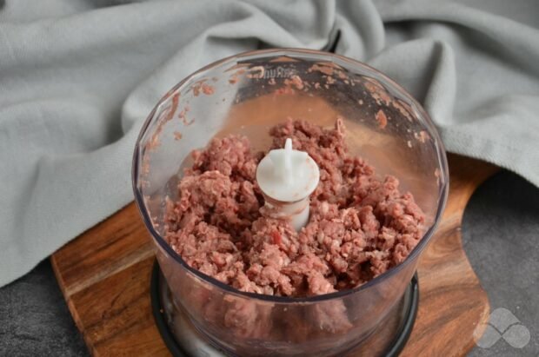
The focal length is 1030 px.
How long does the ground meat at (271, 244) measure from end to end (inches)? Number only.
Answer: 4.5
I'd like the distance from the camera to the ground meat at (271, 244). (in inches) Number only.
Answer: 17.6
